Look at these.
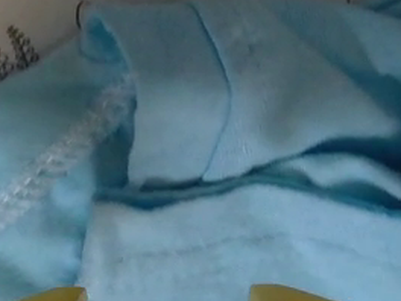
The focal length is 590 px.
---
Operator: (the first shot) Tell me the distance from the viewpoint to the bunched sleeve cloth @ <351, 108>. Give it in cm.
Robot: 11.0
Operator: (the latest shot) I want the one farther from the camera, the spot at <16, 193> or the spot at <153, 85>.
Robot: spot at <16, 193>
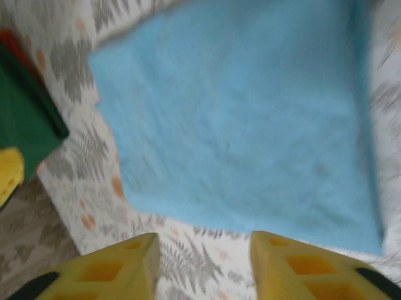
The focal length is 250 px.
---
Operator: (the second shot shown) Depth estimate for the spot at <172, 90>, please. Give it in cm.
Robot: 22.4
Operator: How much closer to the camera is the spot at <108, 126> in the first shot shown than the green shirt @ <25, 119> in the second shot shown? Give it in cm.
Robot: 29.2
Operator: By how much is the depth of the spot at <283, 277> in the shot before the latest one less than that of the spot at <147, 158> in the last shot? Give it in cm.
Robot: 12.7
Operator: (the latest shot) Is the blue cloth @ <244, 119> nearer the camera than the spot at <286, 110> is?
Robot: No
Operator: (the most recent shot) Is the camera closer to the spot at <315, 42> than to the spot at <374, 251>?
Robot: Yes
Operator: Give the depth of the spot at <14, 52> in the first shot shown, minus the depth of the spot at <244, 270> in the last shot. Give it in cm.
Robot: -17.6
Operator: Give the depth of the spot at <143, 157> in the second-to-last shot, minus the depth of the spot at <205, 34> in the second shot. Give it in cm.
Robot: -7.8
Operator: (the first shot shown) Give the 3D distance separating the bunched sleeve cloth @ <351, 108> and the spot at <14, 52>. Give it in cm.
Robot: 6.1
